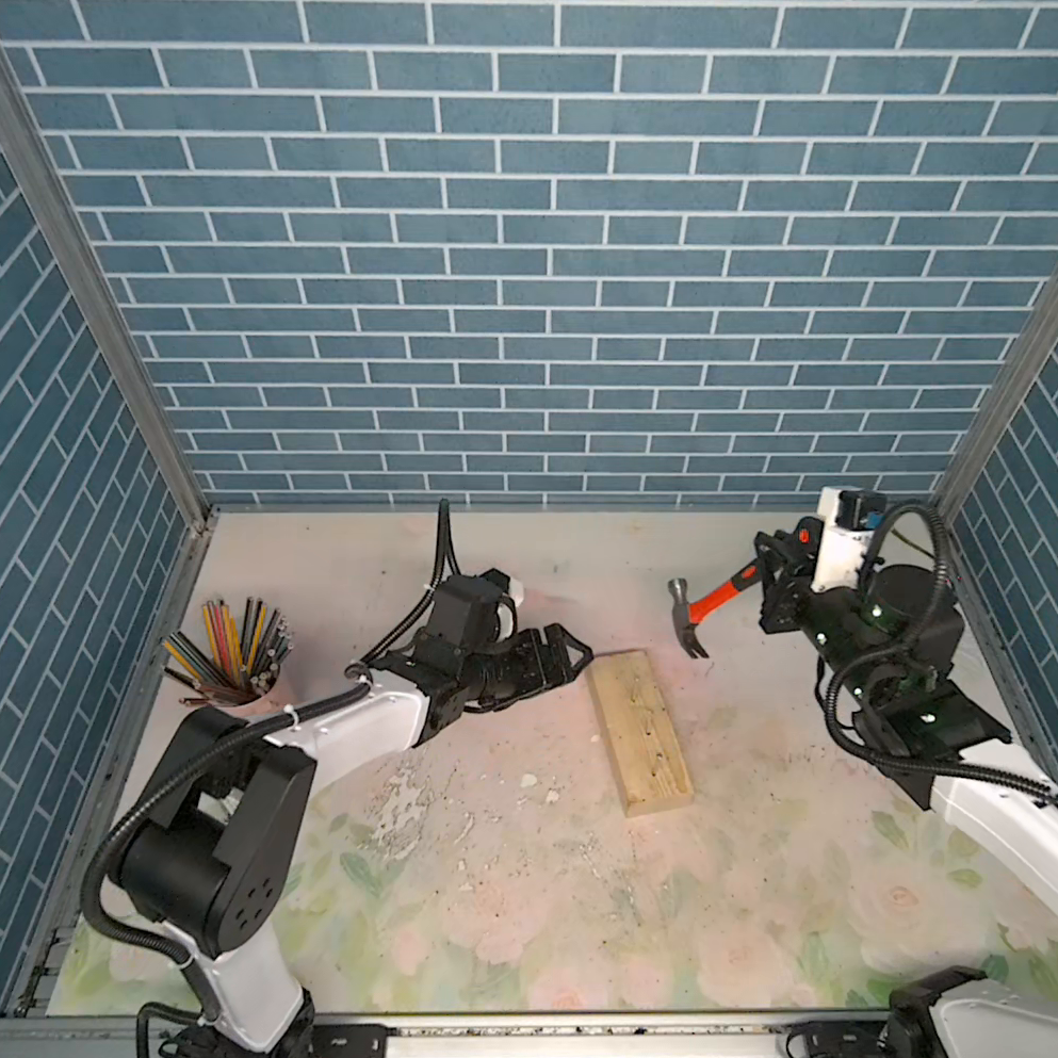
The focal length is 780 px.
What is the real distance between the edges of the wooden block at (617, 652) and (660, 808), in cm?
20.5
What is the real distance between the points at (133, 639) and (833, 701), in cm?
92.4
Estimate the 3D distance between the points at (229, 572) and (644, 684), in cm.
64.2
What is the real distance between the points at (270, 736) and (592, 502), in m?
0.861
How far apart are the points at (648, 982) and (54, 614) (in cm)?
77.7
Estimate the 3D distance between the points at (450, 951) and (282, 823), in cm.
42.7
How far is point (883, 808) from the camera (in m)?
0.931
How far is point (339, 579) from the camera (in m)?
1.145
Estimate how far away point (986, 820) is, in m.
0.531
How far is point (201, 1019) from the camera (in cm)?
58.5
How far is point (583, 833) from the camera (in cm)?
90.4
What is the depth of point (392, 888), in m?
0.864
